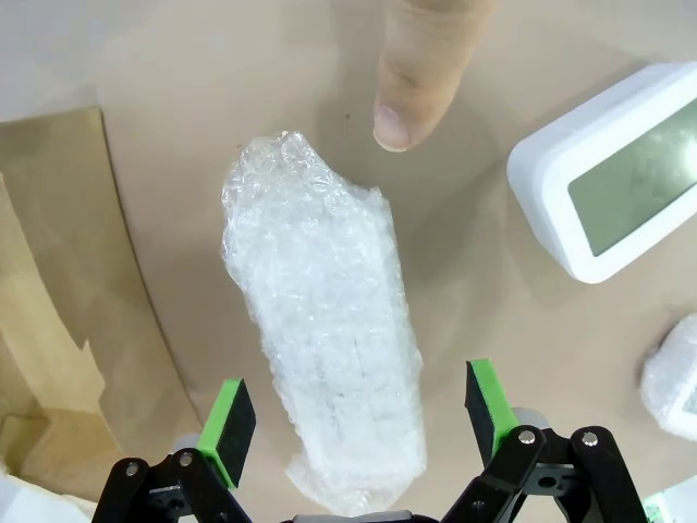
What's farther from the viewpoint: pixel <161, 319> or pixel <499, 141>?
pixel <161, 319>

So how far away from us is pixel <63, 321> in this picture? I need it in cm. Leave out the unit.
14.2

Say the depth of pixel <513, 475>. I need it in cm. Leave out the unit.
7.9

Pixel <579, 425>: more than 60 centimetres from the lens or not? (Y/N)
N.

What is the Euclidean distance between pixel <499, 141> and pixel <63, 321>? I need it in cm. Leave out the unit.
22.7

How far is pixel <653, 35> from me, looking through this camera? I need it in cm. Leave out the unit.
15.4

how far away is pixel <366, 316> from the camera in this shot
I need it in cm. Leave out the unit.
14.2

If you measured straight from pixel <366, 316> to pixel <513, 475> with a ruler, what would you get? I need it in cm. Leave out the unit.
7.7

